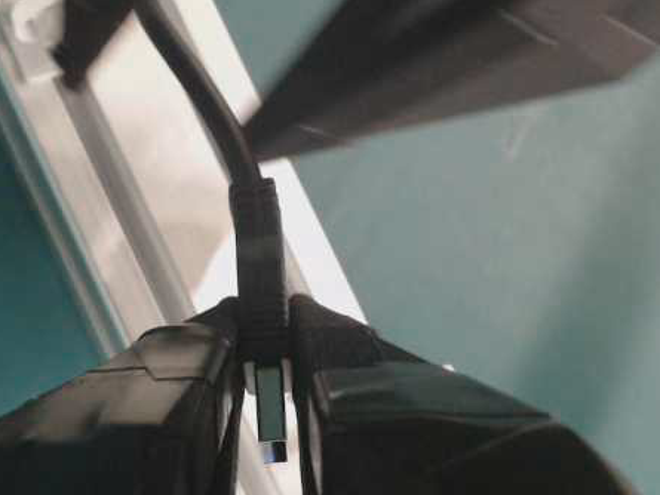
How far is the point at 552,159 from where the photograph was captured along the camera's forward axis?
0.303 meters

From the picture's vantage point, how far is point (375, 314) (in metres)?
0.262

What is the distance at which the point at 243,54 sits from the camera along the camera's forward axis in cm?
26.5

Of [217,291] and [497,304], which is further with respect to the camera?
[497,304]

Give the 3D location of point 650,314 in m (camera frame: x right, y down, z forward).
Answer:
(0.101, 0.021, 0.304)

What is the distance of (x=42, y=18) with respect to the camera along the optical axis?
0.681ft

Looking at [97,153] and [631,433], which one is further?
[631,433]

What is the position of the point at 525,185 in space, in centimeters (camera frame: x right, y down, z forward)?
(6.0, -1.9, 29.6)

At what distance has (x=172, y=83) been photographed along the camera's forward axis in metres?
0.223

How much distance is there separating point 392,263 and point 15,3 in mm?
123

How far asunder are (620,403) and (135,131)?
169 mm

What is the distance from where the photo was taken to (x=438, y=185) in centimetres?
28.2

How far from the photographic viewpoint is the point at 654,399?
0.296m

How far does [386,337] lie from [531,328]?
49 millimetres

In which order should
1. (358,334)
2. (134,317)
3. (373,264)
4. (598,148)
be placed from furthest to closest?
(598,148)
(373,264)
(134,317)
(358,334)

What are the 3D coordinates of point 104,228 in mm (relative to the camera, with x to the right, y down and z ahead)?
(-50, -4, 208)

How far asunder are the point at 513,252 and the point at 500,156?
0.100 ft

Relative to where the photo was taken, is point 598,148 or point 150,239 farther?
point 598,148

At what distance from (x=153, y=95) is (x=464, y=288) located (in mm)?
109

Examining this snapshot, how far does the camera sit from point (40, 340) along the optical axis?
22.2 centimetres

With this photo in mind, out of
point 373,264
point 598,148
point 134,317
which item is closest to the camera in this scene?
point 134,317

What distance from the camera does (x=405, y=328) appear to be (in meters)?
0.265
